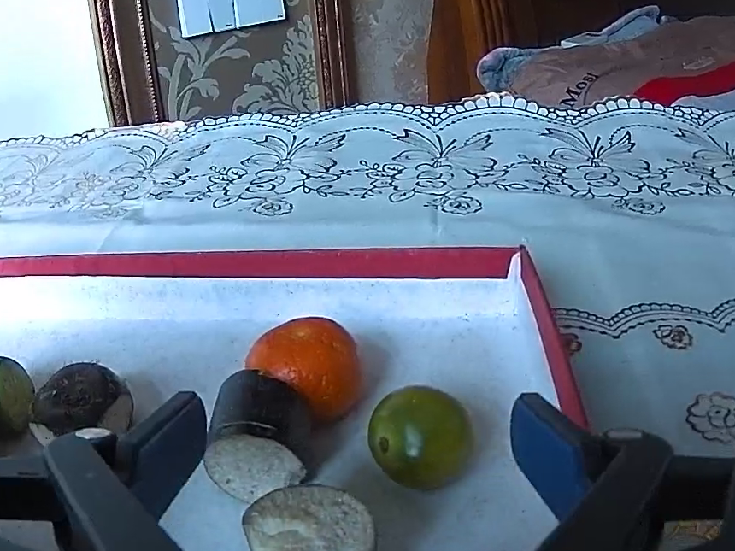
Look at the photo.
Q: Estimate the green fruit at (420,436)'s real width, not how big it looks in the image.
A: ~3.5 cm
Q: camera to the green fruit at (420,436) distance pls
A: ~19.5 cm
